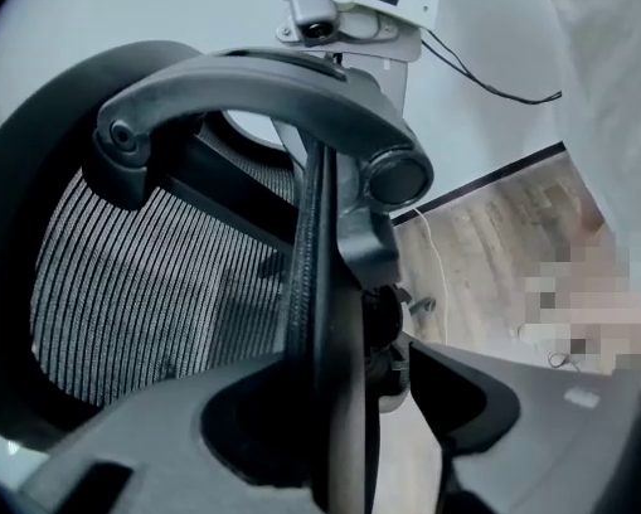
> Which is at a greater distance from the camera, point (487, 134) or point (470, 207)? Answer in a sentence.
It would be point (470, 207).
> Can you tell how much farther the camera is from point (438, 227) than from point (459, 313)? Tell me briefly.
Roughly 0.240 meters farther from the camera.
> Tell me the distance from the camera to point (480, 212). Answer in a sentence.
That's 0.885 meters.
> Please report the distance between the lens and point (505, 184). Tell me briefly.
Somewhere near 0.786 meters.
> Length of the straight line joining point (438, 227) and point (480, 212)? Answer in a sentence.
I'd say 0.281 meters.
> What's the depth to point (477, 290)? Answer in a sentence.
That's 0.794 meters.
